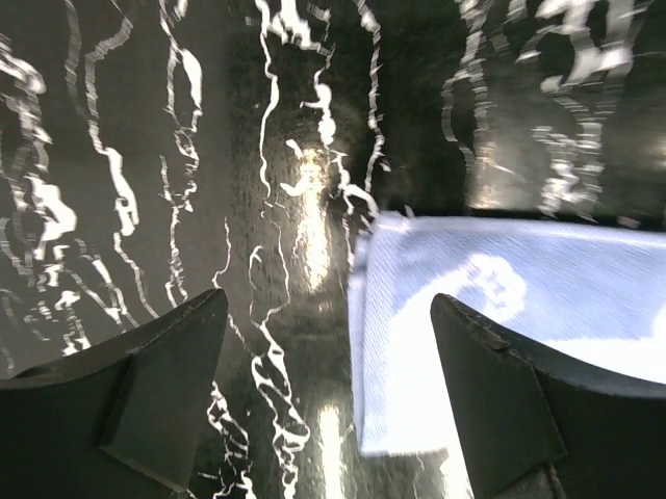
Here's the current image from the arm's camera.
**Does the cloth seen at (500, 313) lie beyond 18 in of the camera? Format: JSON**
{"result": false}

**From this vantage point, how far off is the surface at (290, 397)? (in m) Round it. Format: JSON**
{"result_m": 0.27}

